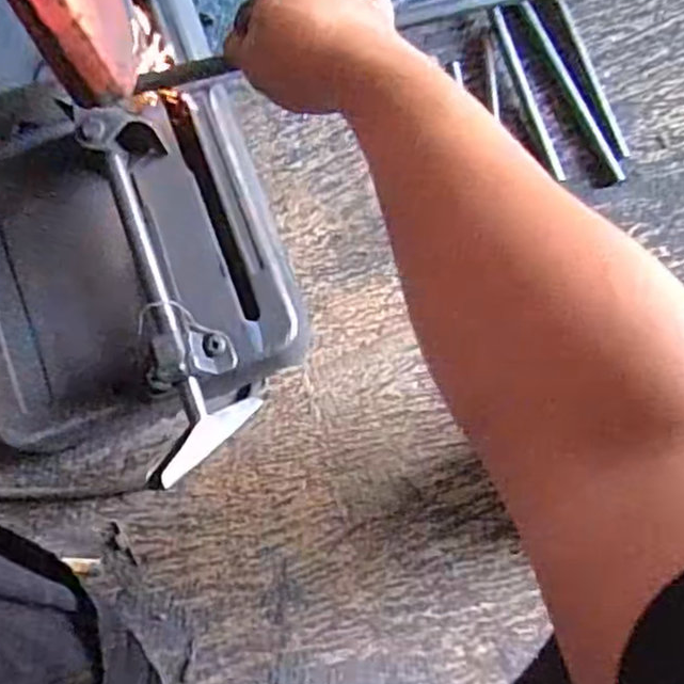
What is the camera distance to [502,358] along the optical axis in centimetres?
27.0

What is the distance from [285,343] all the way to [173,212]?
14.5cm

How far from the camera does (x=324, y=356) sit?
2.158 ft

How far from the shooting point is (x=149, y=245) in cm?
57.1

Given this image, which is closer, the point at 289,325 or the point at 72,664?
the point at 72,664

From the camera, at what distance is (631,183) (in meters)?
0.665

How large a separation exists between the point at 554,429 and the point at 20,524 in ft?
1.803

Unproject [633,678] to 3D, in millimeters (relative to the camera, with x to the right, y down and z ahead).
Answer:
(71, 82, 185)

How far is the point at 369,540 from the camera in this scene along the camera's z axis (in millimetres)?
639

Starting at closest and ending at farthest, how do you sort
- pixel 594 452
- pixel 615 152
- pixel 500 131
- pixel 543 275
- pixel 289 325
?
pixel 594 452
pixel 543 275
pixel 500 131
pixel 289 325
pixel 615 152

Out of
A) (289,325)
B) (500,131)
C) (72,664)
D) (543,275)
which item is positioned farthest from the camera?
(289,325)

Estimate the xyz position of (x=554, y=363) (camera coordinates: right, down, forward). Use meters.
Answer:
(0.071, 0.007, 0.249)

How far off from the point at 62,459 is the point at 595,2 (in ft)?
2.081

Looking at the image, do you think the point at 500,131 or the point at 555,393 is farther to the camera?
the point at 500,131

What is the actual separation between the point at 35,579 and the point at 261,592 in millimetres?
198

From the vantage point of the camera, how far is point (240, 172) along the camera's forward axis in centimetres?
61.3

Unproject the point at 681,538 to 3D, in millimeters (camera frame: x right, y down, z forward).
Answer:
(86, 49, 190)

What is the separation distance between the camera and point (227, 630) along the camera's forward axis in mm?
636

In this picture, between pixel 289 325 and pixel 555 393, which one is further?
pixel 289 325

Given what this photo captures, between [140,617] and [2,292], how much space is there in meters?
0.292

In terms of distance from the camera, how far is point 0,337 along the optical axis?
597 mm

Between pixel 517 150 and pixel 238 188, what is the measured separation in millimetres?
348

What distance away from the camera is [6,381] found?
0.590 m
